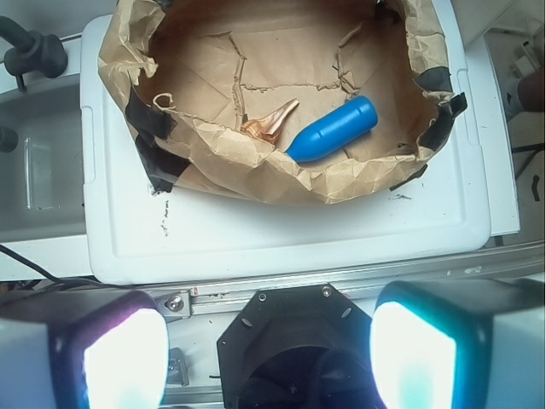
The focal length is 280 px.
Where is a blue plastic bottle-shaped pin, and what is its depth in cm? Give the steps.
Location: (347, 123)
Opposite edges: (322, 117), (340, 147)
Apparent span = √((340 - 322)² + (147 - 117)²) = 35 px
True span ≈ 3.2 cm
Distance = focal length · true span / apparent span = 280 · 3.2 / 35 = 25.6 cm
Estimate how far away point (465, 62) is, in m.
0.279
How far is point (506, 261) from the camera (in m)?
0.278
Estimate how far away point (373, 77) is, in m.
0.281
